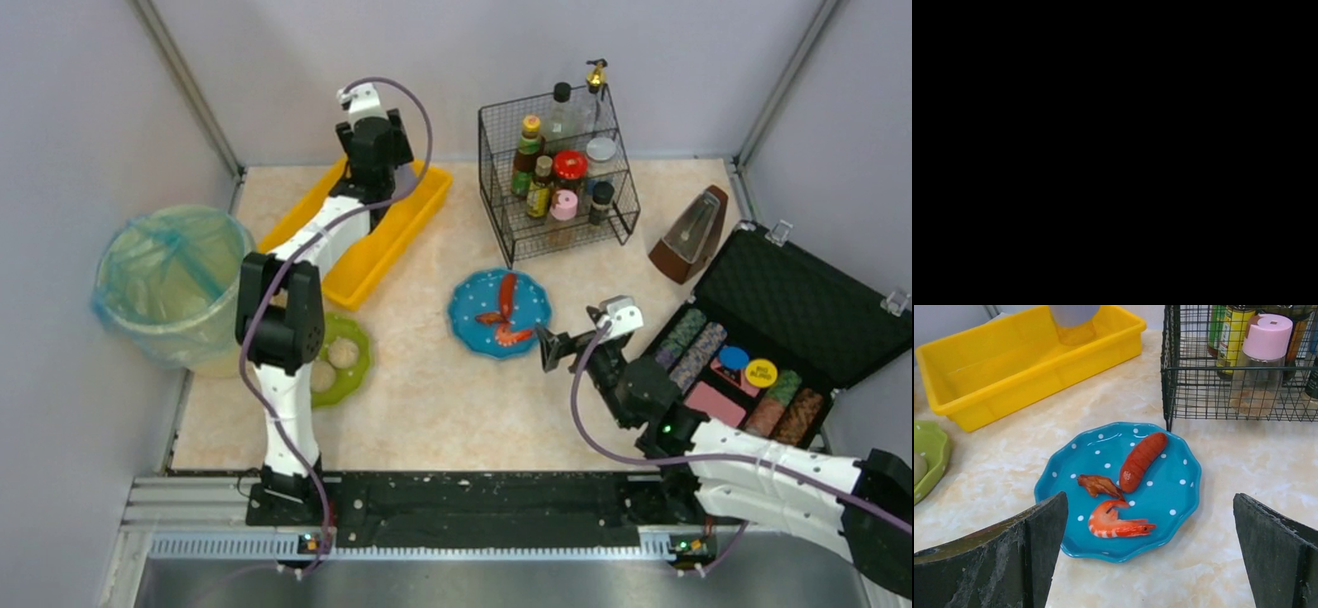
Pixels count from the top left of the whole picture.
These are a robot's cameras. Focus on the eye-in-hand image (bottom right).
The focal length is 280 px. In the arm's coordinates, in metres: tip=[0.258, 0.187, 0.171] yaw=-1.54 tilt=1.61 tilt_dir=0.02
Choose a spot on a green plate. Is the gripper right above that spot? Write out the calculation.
Green plate: pixel (929, 443)
Where the gripper would land: (1167, 594)
Gap right in the picture ≈ -0.353 m
Gap up in the picture ≈ 0.218 m
Picture right, in the arm's axes = (cos(yaw), sin(yaw)) = (cos(-1.54), sin(-1.54)) = (0.031, -1.000)
Picture up, in the arm's axes = (-sin(yaw), cos(yaw)) = (1.000, 0.031)
Move = gap right × picture right + gap up × picture up = -0.353 × (0.031, -1.000) + 0.218 × (1.000, 0.031) = (0.207, 0.360) m
Target = tip + move = (0.258, 0.187) + (0.207, 0.360) = (0.465, 0.547) m
Length of the move = √(0.207² + 0.360²) = 0.415 m
Lined up (within 0.02 m)? 0.415 ≥ 0.02, so no
